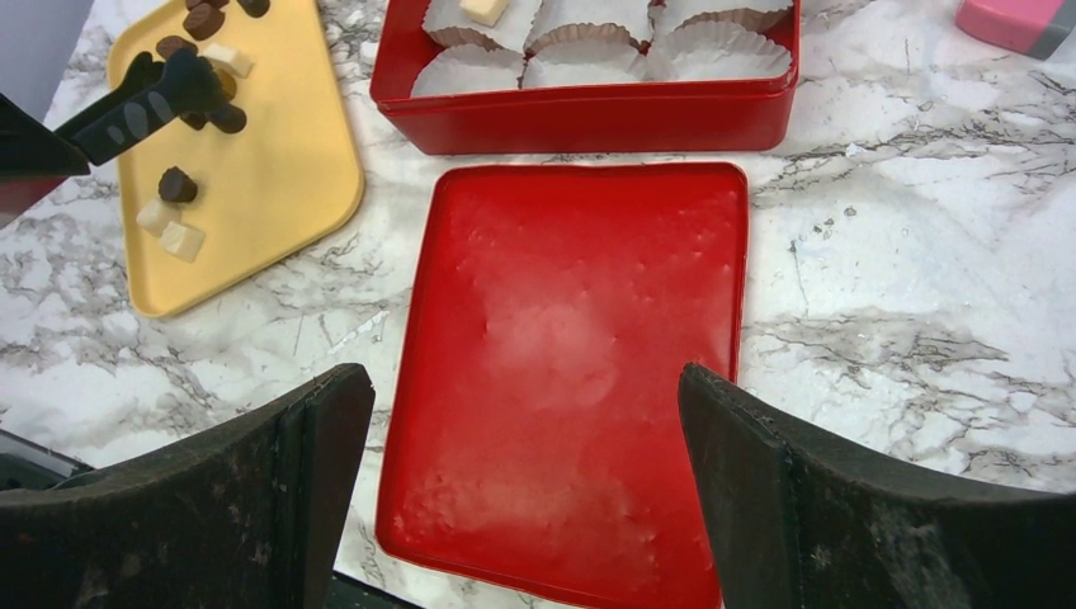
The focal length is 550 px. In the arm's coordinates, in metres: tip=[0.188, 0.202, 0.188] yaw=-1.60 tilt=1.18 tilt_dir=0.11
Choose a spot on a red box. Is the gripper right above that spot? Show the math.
Red box: at (651, 117)
Spot straight below the gripper: (631, 425)
Offset right in the image ≈ 0.027 m
Offset up in the image ≈ 0.164 m
Image right, in the arm's axes = (cos(yaw), sin(yaw)) = (cos(-1.60), sin(-1.60)) = (-0.029, -1.000)
Image up, in the arm's axes = (-sin(yaw), cos(yaw)) = (1.000, -0.029)
Move = offset right · image right + offset up · image up = 0.027 · (-0.029, -1.000) + 0.164 · (1.000, -0.029) = (0.163, -0.032) m
New position = tip + move = (0.188, 0.202) + (0.163, -0.032) = (0.351, 0.170) m
Distance to move = √(0.163² + (-0.032)²) = 0.166 m
Lined up (within 0.02 m)? 0.166 ≥ 0.02, so no
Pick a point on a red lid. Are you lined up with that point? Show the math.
Red lid: at (580, 278)
Spot straight below the gripper: (631, 425)
Offset right in the image ≈ -0.026 m
Offset up in the image ≈ 0.088 m
Image right, in the arm's axes = (cos(yaw), sin(yaw)) = (cos(-1.60), sin(-1.60)) = (-0.029, -1.000)
Image up, in the arm's axes = (-sin(yaw), cos(yaw)) = (1.000, -0.029)
Move = offset right · image right + offset up · image up = -0.026 · (-0.029, -1.000) + 0.088 · (1.000, -0.029) = (0.089, 0.023) m
New position = tip + move = (0.188, 0.202) + (0.089, 0.023) = (0.277, 0.225) m
Distance to move = √(0.089² + 0.023²) = 0.092 m
Lined up (within 0.02 m)? 0.092 ≥ 0.02, so no
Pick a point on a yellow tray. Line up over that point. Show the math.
Yellow tray: at (278, 171)
Spot straight below the gripper: (631, 425)
Offset right in the image ≈ -0.266 m
Offset up in the image ≈ 0.202 m
Image right, in the arm's axes = (cos(yaw), sin(yaw)) = (cos(-1.60), sin(-1.60)) = (-0.029, -1.000)
Image up, in the arm's axes = (-sin(yaw), cos(yaw)) = (1.000, -0.029)
Move = offset right · image right + offset up · image up = -0.266 · (-0.029, -1.000) + 0.202 · (1.000, -0.029) = (0.210, 0.260) m
New position = tip + move = (0.188, 0.202) + (0.210, 0.260) = (0.398, 0.462) m
Distance to move = √(0.210² + 0.260²) = 0.334 m
Already lined up (within 0.02 m)? 0.334 ≥ 0.02, so no
